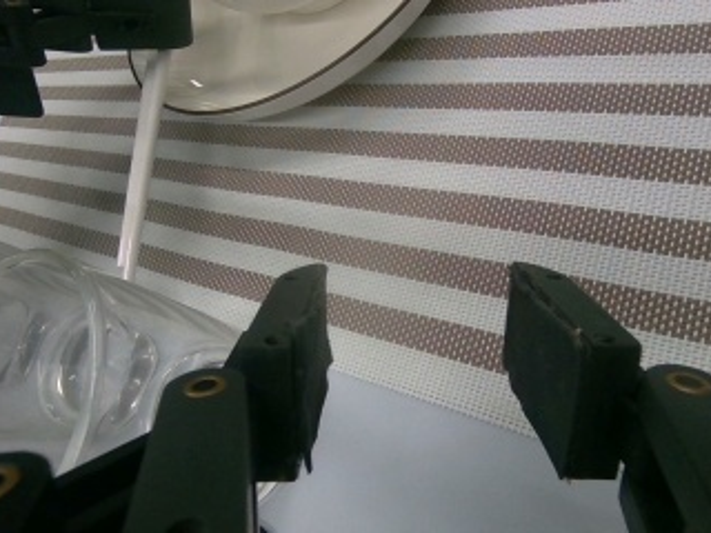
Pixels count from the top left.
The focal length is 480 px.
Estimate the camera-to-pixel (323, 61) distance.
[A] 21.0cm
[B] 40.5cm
A
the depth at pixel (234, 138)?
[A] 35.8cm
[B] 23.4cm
B
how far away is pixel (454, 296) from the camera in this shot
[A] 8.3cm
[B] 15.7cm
B
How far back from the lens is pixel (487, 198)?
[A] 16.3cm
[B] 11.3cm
A
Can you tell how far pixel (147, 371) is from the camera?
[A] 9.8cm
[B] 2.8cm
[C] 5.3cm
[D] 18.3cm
D
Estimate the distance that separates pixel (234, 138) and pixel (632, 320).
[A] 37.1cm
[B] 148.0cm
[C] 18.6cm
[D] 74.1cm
C
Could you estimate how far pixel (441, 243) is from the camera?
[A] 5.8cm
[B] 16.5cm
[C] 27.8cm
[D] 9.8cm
B
